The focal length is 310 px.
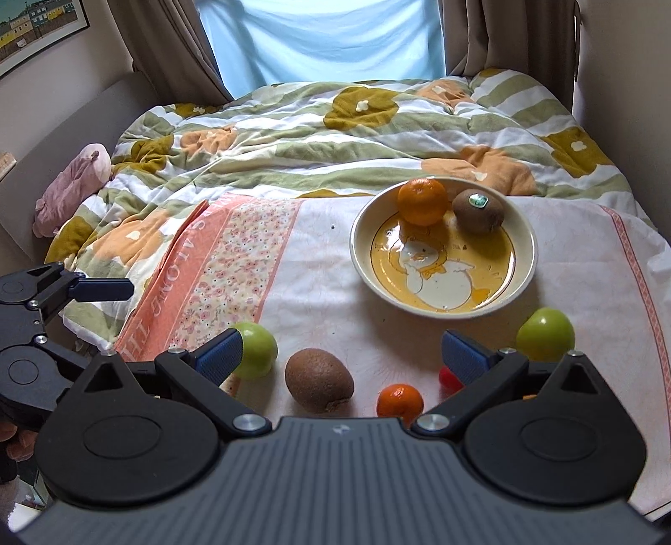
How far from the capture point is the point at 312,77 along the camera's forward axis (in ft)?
4.54

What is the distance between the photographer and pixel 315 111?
101.0cm

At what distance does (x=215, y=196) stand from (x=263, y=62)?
96.5 cm

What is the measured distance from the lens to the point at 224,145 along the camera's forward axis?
3.268ft

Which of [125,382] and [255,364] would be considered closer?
[125,382]

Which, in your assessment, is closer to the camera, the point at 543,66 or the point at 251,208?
the point at 251,208

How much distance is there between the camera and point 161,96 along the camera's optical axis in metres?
1.34

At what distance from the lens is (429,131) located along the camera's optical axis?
2.576 feet

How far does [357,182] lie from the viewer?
737mm

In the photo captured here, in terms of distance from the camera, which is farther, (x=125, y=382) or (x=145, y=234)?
(x=145, y=234)

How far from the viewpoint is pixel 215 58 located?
1.32 m

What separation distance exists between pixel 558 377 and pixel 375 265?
0.887ft

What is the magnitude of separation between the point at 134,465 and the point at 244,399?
255 mm

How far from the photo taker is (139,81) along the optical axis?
3.941 feet

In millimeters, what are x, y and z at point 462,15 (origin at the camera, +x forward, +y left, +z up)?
(851, -472, 934)

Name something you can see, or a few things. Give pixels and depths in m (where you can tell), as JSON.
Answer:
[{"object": "small red fruit", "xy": [449, 377]}, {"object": "green apple", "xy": [256, 350], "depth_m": 0.260}, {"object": "kiwi", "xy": [478, 211], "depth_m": 0.312}, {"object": "pink soft toy", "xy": [71, 185]}]

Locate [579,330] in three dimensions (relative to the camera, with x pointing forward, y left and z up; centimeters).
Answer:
(23.9, -24.0, -7.1)

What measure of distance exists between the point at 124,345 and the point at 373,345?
276 millimetres
